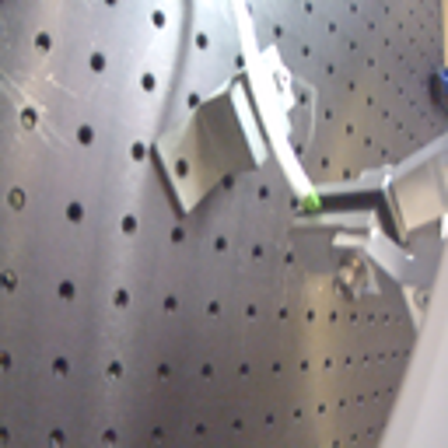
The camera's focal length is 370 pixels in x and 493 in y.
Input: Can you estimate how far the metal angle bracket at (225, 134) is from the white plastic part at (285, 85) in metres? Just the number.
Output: 0.054
